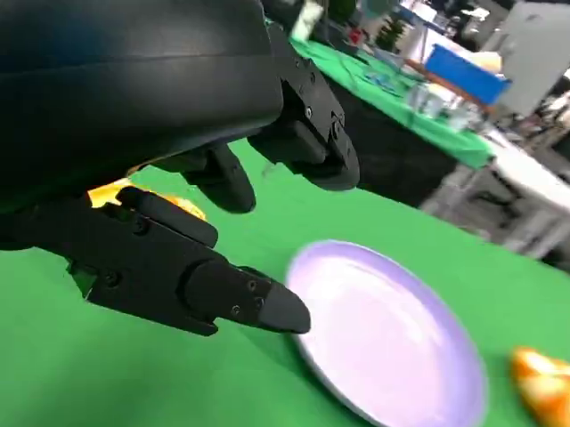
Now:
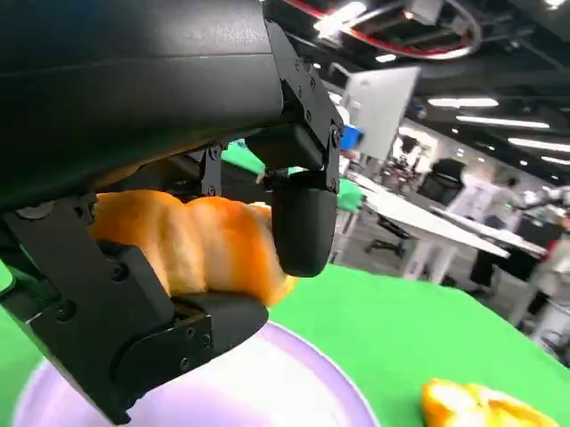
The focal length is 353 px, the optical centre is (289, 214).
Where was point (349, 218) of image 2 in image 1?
[470, 175]
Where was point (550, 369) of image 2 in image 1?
out of view
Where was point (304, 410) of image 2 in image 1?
[425, 339]
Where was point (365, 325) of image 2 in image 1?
[474, 288]
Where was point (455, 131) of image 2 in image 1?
out of view
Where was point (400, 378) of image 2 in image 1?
[496, 337]
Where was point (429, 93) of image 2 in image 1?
out of view
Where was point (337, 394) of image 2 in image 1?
[452, 335]
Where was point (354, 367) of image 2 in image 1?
[462, 319]
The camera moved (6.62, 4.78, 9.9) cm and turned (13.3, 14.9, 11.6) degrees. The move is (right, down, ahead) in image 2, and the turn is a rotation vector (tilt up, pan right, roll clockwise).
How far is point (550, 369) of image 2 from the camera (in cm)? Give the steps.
Same point in image 1: out of view, so can't triangulate
Estimated depth ≈ 46.3 cm
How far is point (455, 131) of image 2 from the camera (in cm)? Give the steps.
Same point in image 1: out of view, so can't triangulate
Estimated depth ≈ 557.2 cm
